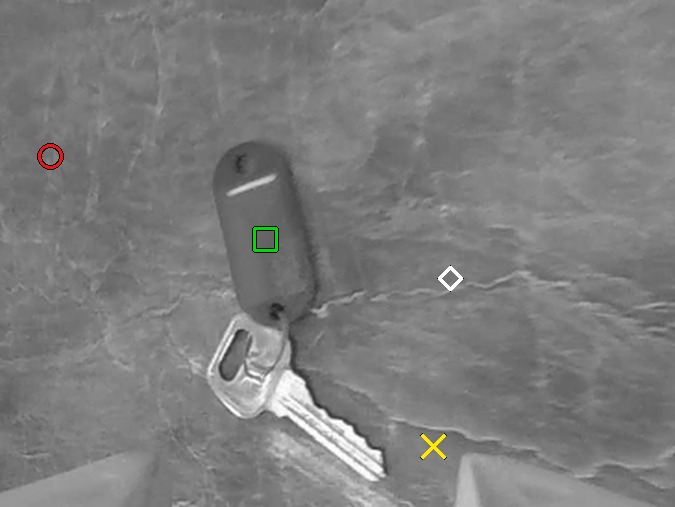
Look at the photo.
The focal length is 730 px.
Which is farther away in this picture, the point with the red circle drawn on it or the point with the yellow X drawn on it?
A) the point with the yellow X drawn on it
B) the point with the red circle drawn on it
B
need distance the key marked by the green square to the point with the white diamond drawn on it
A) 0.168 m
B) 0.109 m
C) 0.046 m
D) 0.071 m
C
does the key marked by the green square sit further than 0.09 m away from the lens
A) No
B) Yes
B
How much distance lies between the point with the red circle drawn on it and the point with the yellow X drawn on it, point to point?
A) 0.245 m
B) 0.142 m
B
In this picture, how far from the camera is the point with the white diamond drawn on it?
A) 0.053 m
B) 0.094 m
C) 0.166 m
C
